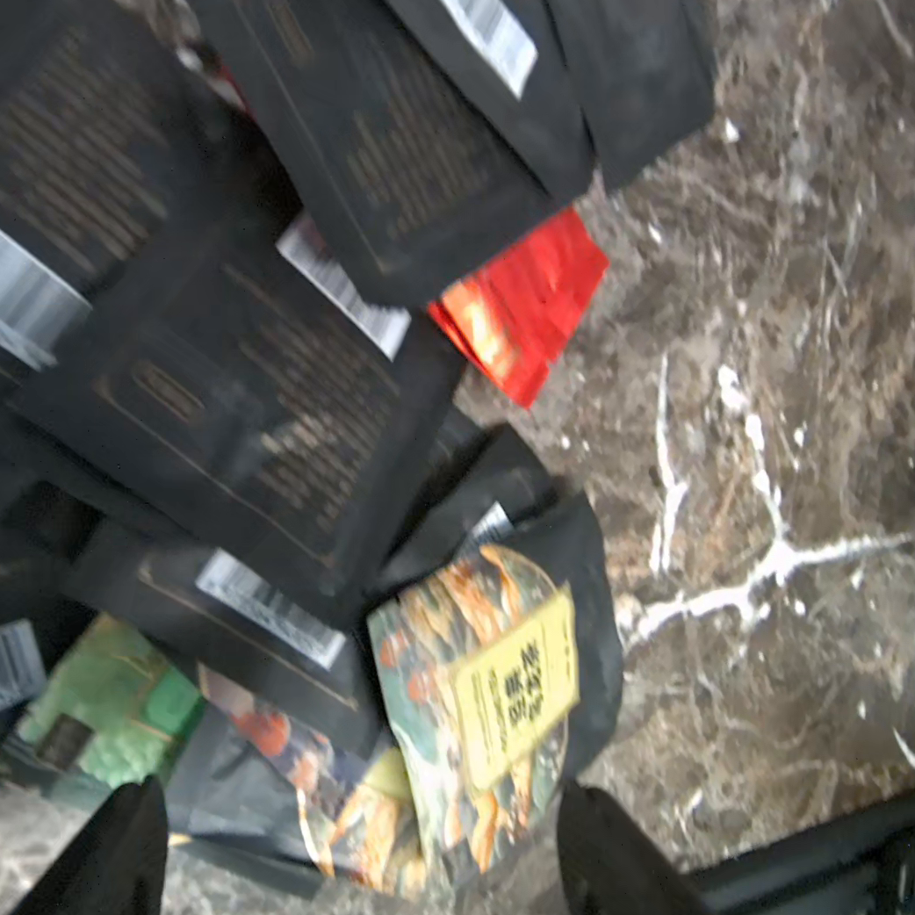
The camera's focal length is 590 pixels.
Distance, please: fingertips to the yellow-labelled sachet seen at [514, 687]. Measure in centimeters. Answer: 7.3
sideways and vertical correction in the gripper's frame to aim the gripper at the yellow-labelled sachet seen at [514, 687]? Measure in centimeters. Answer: right: 3.7, down: 3.0
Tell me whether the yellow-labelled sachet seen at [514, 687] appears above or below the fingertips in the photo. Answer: above
